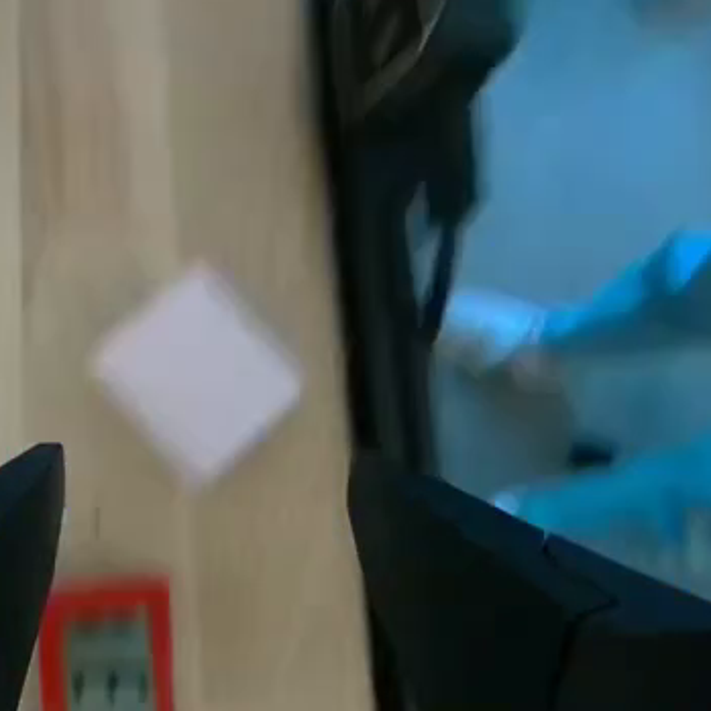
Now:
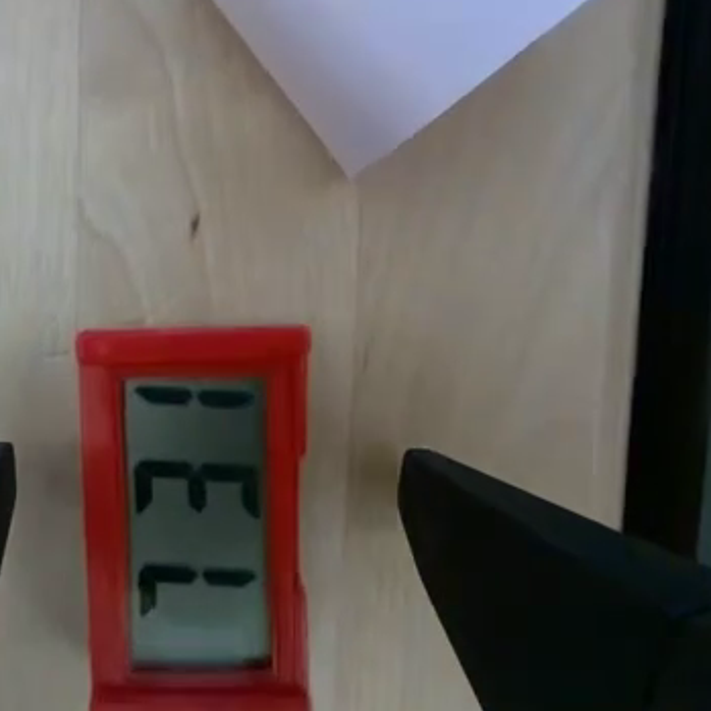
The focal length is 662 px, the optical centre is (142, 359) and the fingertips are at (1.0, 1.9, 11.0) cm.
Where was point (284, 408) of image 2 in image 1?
[159, 624]
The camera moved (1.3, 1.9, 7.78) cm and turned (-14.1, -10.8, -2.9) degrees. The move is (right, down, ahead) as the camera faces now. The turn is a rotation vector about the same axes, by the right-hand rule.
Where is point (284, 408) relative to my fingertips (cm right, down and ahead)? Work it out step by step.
In image 1: (159, 624)
Lens distortion: small
Corrected for the turn = (159, 624) rotated by (14.1, 10.8, 2.9) degrees = (272, 455)
Disparity in y = 455 − 408 = 47 px
Pixels from centre = 455 − 359 = 96 px
Depth = (focal length × move down − pixels from centre × move ahead) / disparity = (662 × 1.9 − 96 × 7.78) / 47 = (1257.8 − 746.88) / 47 = 510.92 / 47 = 10.9 cm
Right of the camera = (x − centre x) × depth / focal length = (284 − 142) × 10.9 / 662 = 2.3 cm
Down from the camera = (y − centre y) × depth / focal length = (408 − 359) × 10.9 / 662 = 0.8 cm
From the fingertips = (right, down, depth) − fingertips = (2.3, 0.8, 10.9) − (1.0, 1.9, 11.0) = (1.3, -1.1, -0.1) cm
Would closing now pinch that exact spot? maybe
